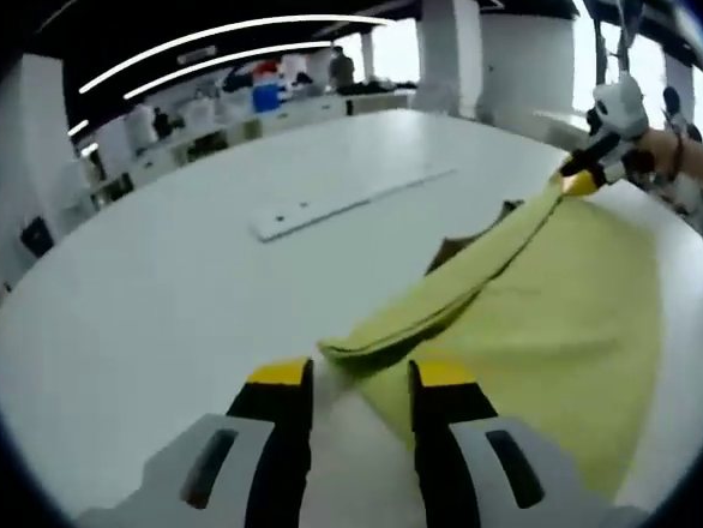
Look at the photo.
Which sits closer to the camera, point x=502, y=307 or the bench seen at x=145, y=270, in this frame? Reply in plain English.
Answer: Of point x=502, y=307 and the bench seen at x=145, y=270, nearest the camera position is point x=502, y=307.
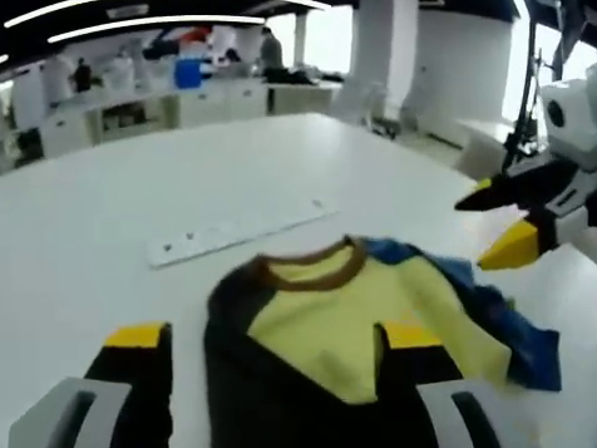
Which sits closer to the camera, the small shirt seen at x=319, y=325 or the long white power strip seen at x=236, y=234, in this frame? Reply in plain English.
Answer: Of the small shirt seen at x=319, y=325 and the long white power strip seen at x=236, y=234, nearest the camera position is the small shirt.
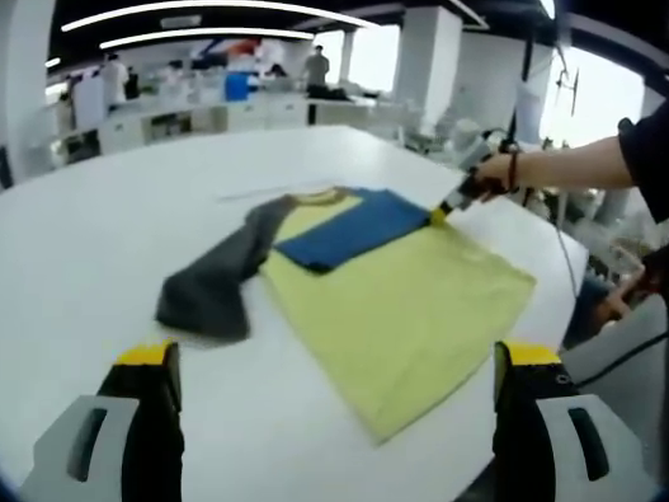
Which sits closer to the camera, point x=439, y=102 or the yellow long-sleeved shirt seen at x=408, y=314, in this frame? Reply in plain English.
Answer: Of point x=439, y=102 and the yellow long-sleeved shirt seen at x=408, y=314, nearest the camera position is the yellow long-sleeved shirt seen at x=408, y=314.
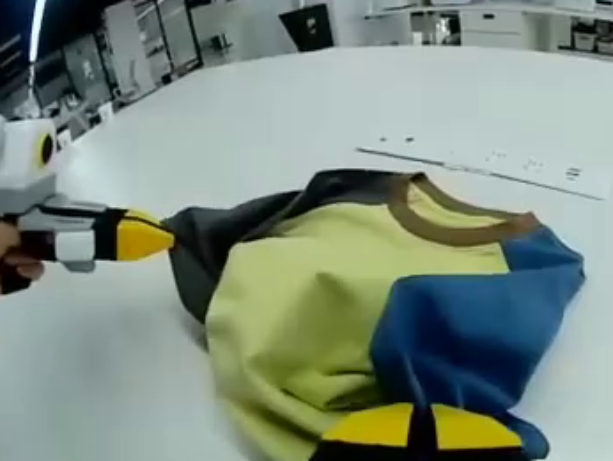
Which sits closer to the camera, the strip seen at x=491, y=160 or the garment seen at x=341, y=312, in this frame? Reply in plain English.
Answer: Of the strip seen at x=491, y=160 and the garment seen at x=341, y=312, nearest the camera position is the garment.
